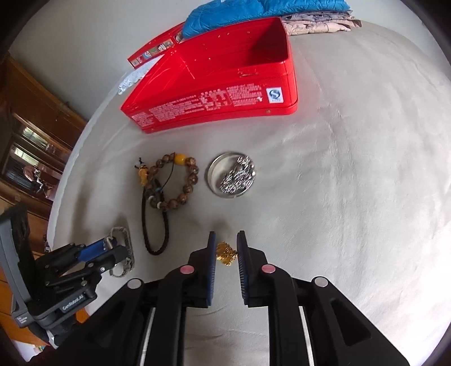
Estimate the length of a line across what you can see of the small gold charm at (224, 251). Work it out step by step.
Physical size ≈ 1.5 cm
Opposite edges: (219, 261), (229, 245)
Size in pixels = √((229 − 219)² + (261 − 245)²) = 19 px
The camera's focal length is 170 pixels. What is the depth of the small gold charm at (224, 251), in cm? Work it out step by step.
Distance = focal length × physical size / size in pixels = 170 × 1.5 / 19 = 13.4 cm
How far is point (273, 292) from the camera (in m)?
0.063
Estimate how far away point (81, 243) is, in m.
0.245
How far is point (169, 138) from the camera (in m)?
0.230
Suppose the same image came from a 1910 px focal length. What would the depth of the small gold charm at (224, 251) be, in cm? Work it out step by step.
Distance = focal length × physical size / size in pixels = 1910 × 1.5 / 19 = 150.8 cm
